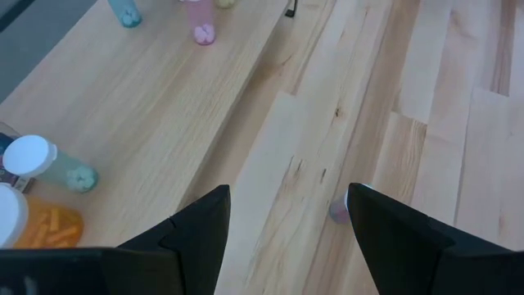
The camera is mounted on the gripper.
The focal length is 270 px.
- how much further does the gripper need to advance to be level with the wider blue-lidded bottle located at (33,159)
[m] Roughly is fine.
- 0.05 m
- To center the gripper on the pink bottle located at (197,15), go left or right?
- Left
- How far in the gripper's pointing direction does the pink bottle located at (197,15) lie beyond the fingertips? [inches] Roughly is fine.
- 7 in
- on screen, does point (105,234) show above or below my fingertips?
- Below
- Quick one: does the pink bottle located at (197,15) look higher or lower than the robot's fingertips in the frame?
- Higher
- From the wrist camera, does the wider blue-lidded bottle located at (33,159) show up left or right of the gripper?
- Left
